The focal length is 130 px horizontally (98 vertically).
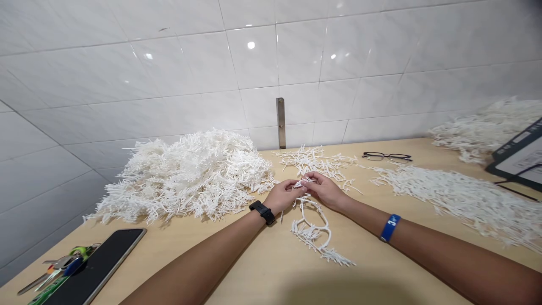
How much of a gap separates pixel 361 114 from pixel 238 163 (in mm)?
597

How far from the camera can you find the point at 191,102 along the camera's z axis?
53.1cm

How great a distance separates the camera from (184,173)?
32.3 centimetres

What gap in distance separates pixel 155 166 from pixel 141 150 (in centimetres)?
9.1

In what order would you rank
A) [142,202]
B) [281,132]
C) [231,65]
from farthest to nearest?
[281,132] > [231,65] > [142,202]

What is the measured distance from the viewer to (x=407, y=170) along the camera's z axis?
438 mm

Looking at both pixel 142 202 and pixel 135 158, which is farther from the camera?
pixel 135 158

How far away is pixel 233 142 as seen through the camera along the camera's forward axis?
1.701ft

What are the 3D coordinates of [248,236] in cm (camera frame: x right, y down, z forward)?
(-3.3, 21.4, 26.3)

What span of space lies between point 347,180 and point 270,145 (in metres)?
0.396

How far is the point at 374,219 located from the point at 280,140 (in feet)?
1.616

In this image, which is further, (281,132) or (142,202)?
(281,132)

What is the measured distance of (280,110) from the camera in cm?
54.8

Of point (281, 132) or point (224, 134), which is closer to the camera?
point (224, 134)

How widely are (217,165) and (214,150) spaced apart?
7.0cm

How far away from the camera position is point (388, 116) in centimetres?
59.6

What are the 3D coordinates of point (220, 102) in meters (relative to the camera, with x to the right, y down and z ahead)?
(-0.179, -0.274, 0.537)

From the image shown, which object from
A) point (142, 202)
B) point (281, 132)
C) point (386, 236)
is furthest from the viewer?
point (281, 132)

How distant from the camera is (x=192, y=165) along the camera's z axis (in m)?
0.324

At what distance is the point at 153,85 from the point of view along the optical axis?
480 millimetres

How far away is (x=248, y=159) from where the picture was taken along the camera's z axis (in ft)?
1.416

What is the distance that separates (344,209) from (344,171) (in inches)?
8.47

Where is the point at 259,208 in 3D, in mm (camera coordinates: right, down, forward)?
(-11, 153, 289)
